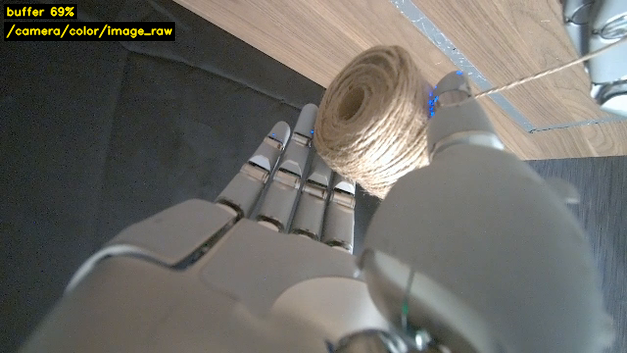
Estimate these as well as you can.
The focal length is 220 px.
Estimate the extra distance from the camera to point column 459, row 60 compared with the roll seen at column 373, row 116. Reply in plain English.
Relative to the camera, point column 459, row 60 is deeper than the roll seen at column 373, row 116 by 27.1 cm.

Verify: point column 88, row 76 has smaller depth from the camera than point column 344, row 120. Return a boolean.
false

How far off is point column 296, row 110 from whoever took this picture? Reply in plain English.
Point column 296, row 110 appears at a camera distance of 50.1 cm.

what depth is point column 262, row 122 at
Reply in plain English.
From where the picture was taken, point column 262, row 122 is about 46.7 cm away.

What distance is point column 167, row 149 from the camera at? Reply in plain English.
The estimated depth of point column 167, row 149 from the camera is 39.5 cm.

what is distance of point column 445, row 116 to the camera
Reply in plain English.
Point column 445, row 116 lies at roughly 8.4 cm from the camera.

